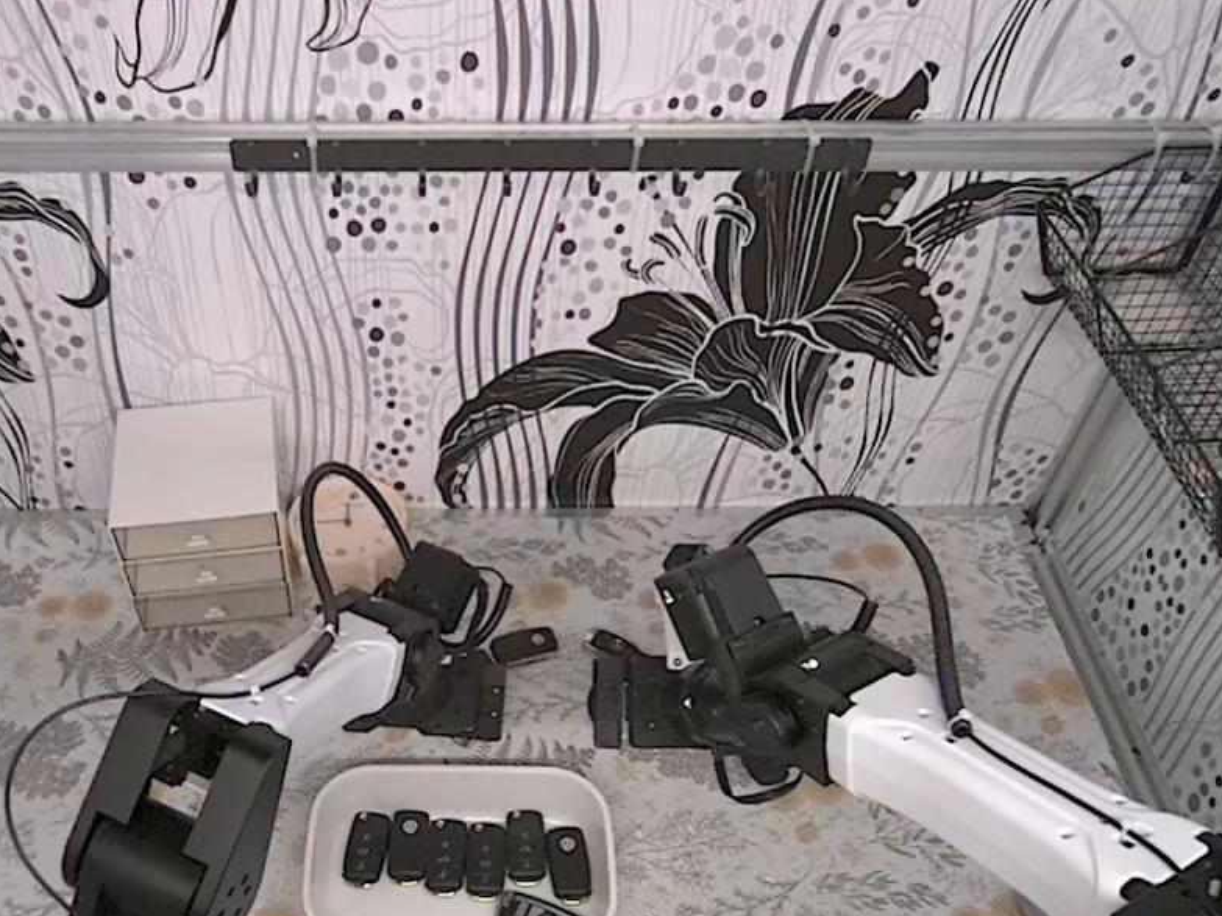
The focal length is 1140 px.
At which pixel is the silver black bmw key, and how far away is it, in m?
(520, 913), 0.926 m
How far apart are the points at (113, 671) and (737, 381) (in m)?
0.687
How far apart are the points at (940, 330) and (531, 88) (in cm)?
47.4
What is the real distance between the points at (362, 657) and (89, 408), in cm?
58.0
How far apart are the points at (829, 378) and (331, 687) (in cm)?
69.8
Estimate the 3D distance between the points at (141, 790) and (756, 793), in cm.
39.1
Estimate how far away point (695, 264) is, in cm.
105.4
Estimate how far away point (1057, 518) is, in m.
1.246
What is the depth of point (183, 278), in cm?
105.5
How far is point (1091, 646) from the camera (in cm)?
117.8
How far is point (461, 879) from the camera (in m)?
0.955
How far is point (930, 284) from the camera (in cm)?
107.1
